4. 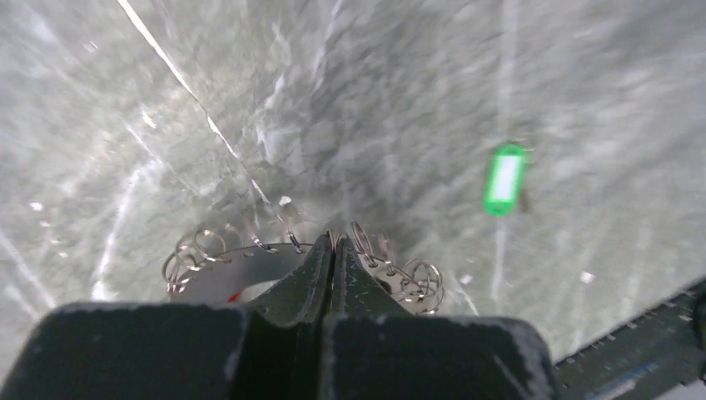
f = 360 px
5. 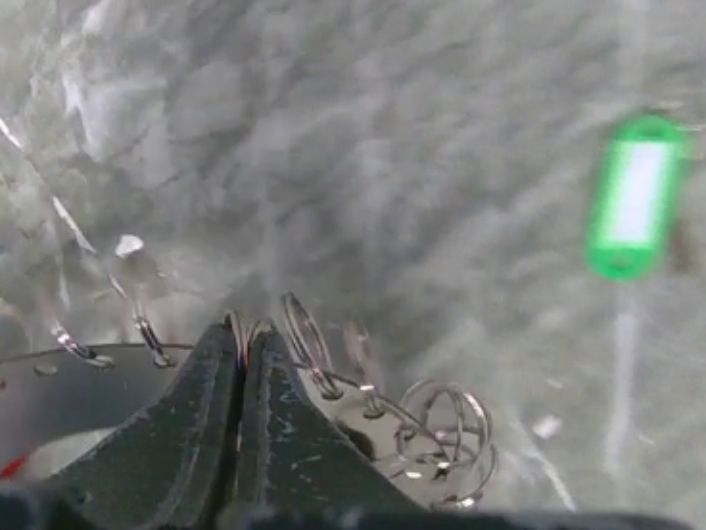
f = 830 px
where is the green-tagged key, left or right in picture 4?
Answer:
Right.
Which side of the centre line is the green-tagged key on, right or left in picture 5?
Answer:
Right.
